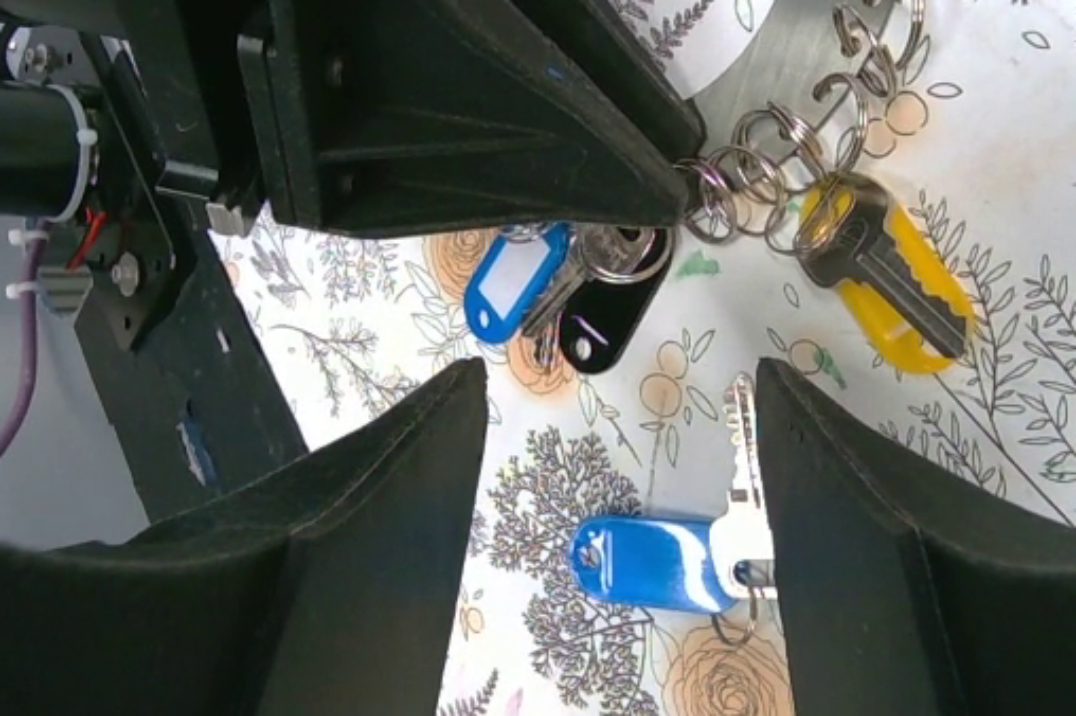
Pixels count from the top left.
### If the blue tag at x=636, y=562 were moved halfway toward the yellow-tagged key at x=863, y=248, would it then be right of the yellow-tagged key at x=863, y=248 in the camera's view?
no

### With a dark bar growing down from the image's top, would the blue tag at x=636, y=562 stay uncovered longer than the yellow-tagged key at x=863, y=248?
yes

### Knock the blue tag at x=636, y=562 into the yellow-tagged key at x=863, y=248: which way does the yellow-tagged key at x=863, y=248 go on camera, left or right?
right

